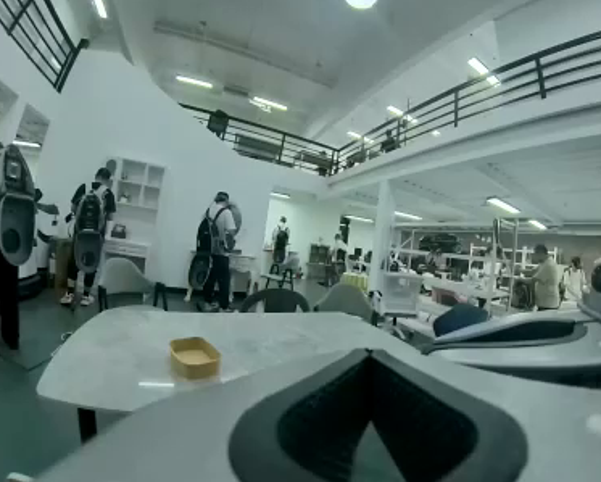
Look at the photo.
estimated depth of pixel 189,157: 3.66 meters
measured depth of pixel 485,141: 1.99 meters
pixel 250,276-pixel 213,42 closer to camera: Pixel 250,276
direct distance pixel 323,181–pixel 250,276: 3.27 meters
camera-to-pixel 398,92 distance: 5.40 meters
